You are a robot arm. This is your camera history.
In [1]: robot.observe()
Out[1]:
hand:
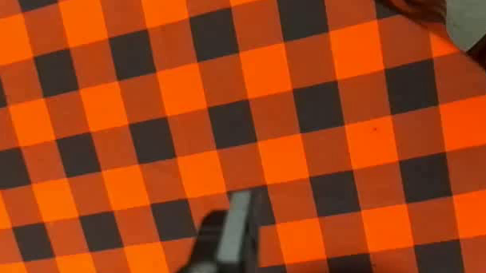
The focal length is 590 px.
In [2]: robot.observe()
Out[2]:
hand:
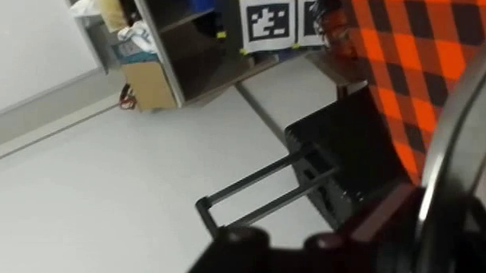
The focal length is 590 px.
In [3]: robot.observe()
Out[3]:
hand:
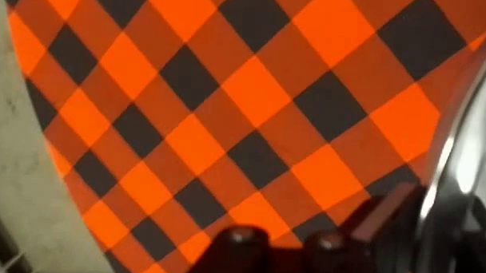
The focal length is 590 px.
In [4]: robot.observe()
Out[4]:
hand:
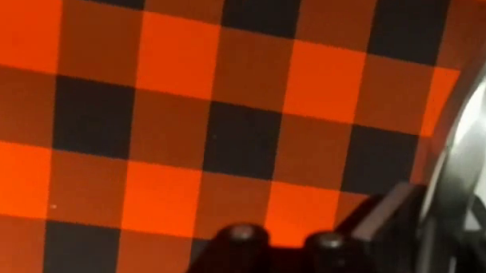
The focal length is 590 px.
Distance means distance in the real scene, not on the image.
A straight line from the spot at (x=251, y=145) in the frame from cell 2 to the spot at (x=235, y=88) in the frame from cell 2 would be 44.5 centimeters long.
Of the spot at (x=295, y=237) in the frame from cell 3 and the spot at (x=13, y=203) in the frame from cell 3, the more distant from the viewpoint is the spot at (x=13, y=203) in the frame from cell 3.
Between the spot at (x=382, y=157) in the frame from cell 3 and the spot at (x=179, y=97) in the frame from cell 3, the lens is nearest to the spot at (x=382, y=157) in the frame from cell 3.
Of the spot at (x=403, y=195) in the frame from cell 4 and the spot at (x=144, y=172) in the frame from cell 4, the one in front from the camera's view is the spot at (x=403, y=195) in the frame from cell 4.
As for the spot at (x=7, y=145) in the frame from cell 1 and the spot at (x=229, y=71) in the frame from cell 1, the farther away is the spot at (x=7, y=145) in the frame from cell 1.
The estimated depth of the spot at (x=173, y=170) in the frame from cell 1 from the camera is 56.6 centimeters.
